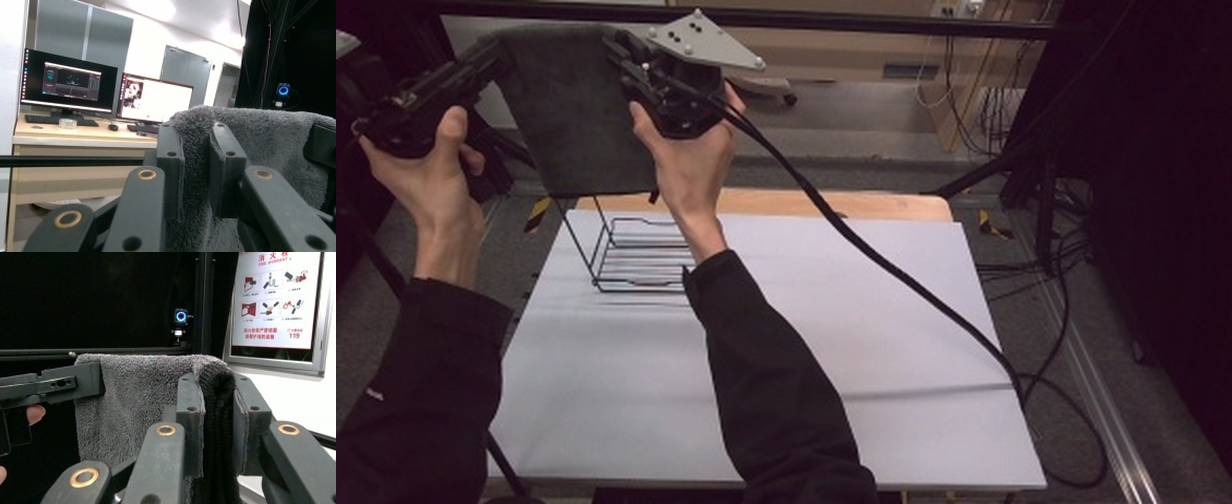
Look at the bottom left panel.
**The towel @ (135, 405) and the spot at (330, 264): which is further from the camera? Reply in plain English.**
Farther: the spot at (330, 264)

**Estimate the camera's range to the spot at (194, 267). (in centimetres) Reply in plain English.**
Depth: 137 centimetres.

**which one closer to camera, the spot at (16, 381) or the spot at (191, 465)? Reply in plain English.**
Going with the spot at (191, 465).

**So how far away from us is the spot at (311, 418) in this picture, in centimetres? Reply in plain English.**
Roughly 115 centimetres.

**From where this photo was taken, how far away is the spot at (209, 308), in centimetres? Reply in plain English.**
132 centimetres from the camera.

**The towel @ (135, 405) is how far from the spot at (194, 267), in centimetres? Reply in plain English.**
I get 140 centimetres.

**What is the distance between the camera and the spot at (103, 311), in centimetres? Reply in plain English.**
Somewhere near 111 centimetres.

